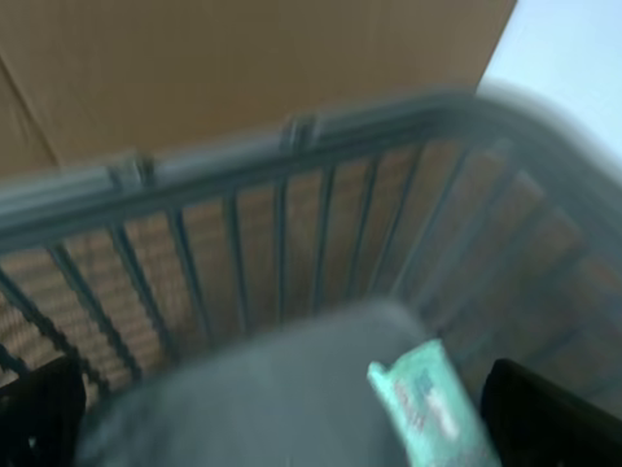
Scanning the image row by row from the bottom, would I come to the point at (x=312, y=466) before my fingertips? yes
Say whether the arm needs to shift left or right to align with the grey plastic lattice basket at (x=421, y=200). right
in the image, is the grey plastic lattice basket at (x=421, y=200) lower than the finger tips no
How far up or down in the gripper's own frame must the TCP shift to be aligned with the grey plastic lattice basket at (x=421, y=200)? 0.050 m down
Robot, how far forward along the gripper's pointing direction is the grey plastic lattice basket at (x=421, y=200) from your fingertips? 0.240 m
